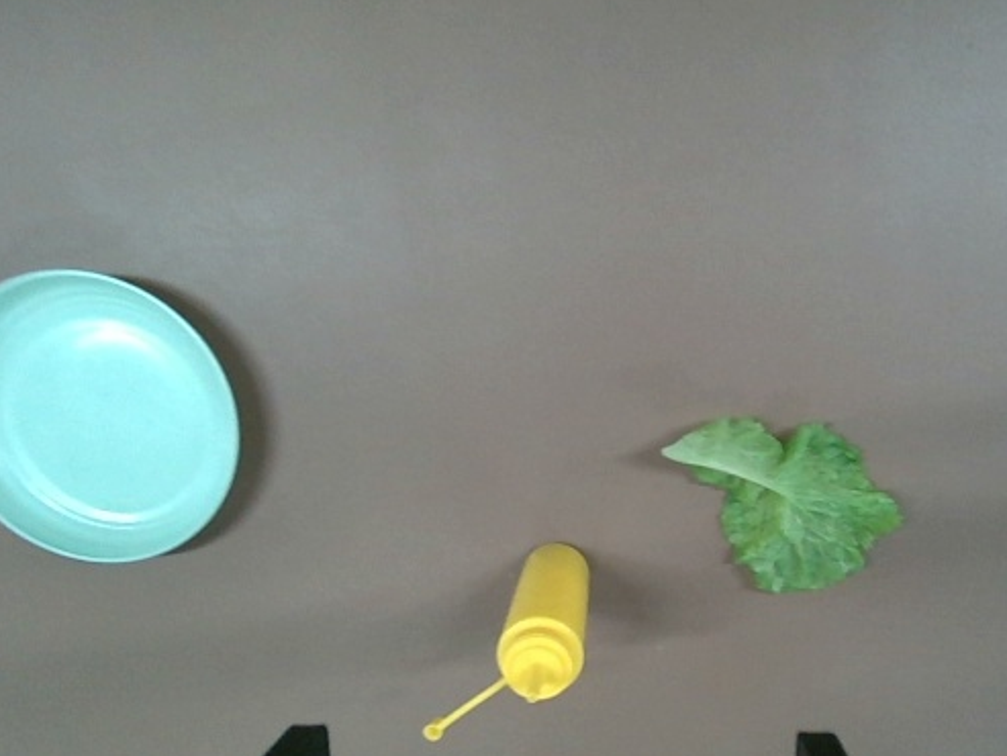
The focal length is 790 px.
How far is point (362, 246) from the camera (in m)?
0.522
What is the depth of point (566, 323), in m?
0.533
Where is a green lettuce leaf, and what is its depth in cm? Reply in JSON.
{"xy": [791, 503], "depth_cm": 53.9}
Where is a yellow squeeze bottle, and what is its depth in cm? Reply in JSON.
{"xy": [540, 622], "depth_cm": 43.6}
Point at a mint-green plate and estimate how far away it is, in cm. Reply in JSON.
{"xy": [97, 419], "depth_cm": 54.3}
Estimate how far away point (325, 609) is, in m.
0.581
